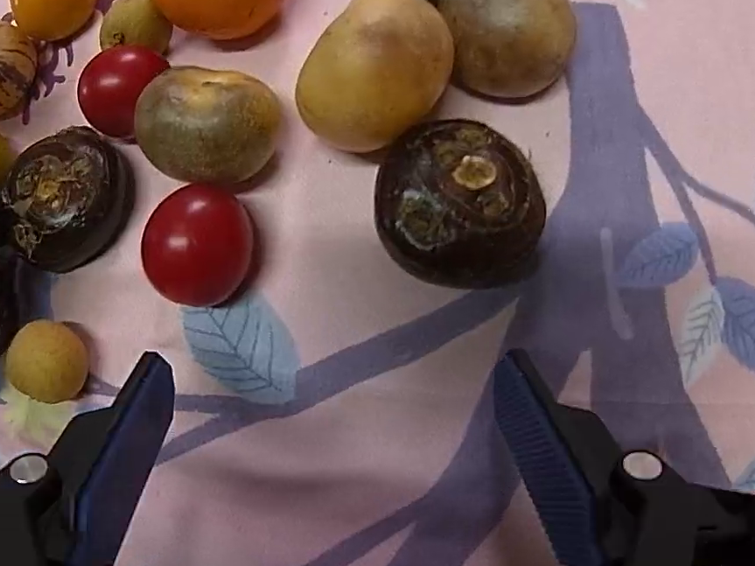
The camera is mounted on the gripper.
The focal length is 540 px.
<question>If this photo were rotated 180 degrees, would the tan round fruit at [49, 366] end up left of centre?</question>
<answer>No.</answer>
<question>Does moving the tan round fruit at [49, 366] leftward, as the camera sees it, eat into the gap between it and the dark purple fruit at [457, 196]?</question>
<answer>No.</answer>
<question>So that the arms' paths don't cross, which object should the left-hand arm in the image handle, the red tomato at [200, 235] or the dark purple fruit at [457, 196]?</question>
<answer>The red tomato.</answer>
